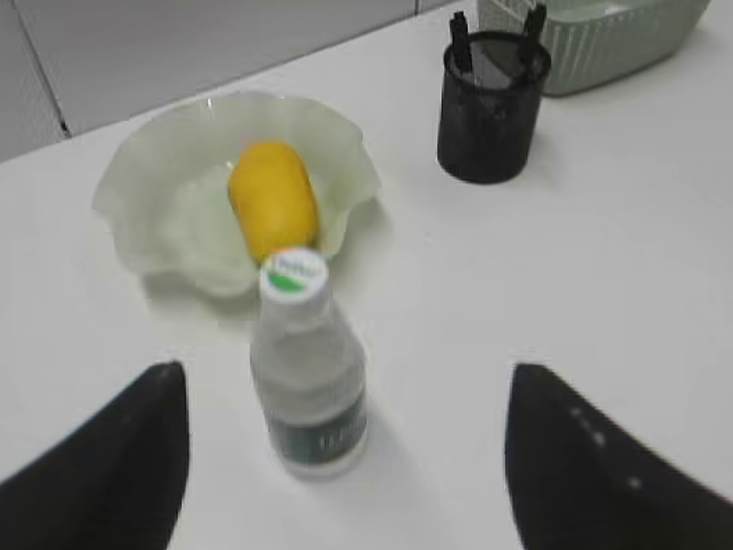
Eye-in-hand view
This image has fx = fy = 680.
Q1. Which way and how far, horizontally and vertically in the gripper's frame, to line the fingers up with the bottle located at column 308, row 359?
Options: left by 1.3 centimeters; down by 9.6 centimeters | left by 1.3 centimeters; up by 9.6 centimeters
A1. left by 1.3 centimeters; down by 9.6 centimeters

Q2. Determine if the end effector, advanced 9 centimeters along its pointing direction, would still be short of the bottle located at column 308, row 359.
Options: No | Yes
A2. Yes

